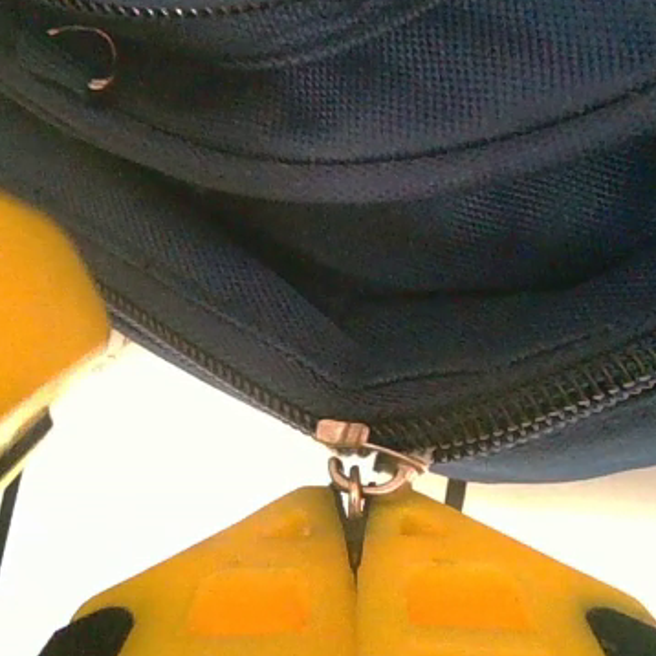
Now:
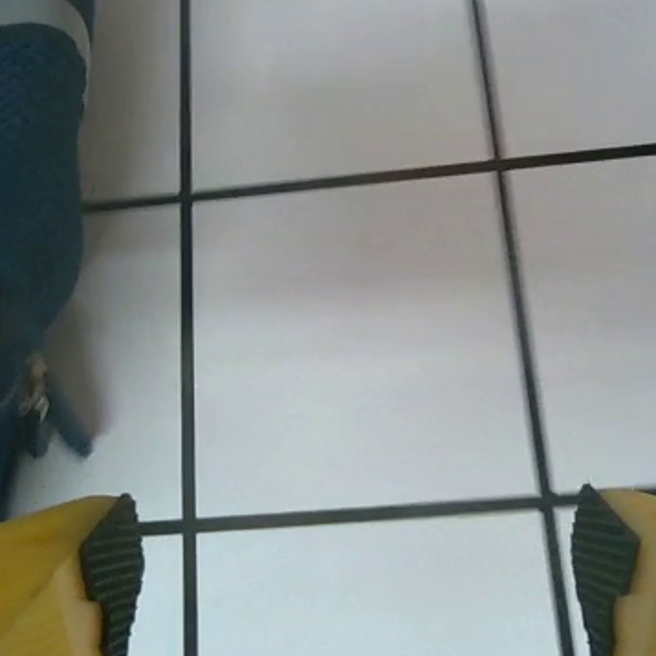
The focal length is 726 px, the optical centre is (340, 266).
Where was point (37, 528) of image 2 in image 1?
on the gripper
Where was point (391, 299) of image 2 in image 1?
out of view
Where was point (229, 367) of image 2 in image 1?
out of view
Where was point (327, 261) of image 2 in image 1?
out of view
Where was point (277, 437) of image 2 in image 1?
out of view
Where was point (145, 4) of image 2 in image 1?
out of view
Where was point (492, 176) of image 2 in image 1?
out of view
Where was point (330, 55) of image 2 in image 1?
out of view
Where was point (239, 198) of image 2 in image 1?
out of view
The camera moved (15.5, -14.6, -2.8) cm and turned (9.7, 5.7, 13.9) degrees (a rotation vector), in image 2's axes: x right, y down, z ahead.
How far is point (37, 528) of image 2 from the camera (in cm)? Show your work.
Match in image 1: it moves with the camera, so can't triangulate
Depth by eye ≈ 8.0 cm
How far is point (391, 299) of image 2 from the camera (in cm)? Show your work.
Match in image 1: out of view, so can't triangulate
Depth by eye ≈ 21.6 cm
